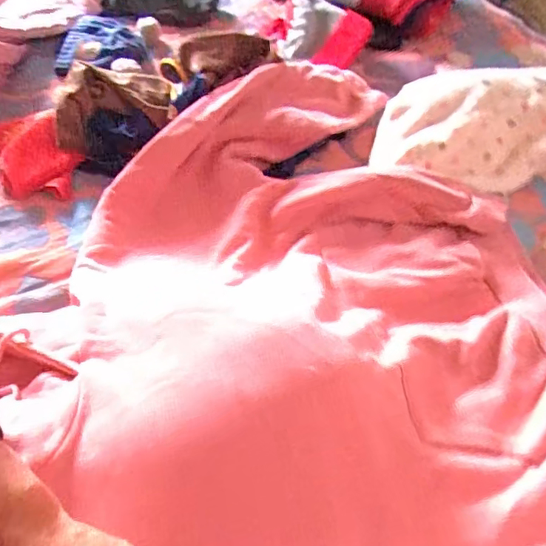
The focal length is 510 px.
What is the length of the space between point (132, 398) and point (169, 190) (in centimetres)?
34.5

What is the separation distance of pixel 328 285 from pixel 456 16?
2.158 feet

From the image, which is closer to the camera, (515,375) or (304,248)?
(515,375)

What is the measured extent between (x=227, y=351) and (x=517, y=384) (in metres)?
0.35

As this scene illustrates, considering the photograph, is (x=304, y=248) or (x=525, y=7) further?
(x=525, y=7)

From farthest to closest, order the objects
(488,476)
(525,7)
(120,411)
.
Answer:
(525,7) → (488,476) → (120,411)

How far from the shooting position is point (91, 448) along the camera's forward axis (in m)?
0.40

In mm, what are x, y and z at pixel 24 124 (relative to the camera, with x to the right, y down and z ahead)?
(-373, -222, 734)

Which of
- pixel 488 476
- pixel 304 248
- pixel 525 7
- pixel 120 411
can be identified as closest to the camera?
pixel 120 411

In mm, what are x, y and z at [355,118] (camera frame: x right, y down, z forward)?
(131, -249, 833)

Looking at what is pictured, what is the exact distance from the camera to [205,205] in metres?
0.70

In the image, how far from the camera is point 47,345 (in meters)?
0.50

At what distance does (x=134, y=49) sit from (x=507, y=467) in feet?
2.83

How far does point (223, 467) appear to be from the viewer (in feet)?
1.37

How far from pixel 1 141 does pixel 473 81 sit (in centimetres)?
70.6

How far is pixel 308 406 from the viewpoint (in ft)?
1.53

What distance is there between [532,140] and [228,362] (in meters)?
0.57

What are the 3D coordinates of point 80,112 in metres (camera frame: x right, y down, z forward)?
(-0.279, -0.233, 0.715)

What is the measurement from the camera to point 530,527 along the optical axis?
522mm

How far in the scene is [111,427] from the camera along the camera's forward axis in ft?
1.37

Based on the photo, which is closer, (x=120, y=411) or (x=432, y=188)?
(x=120, y=411)

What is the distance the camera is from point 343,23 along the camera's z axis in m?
0.89

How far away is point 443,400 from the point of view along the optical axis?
58.2 cm
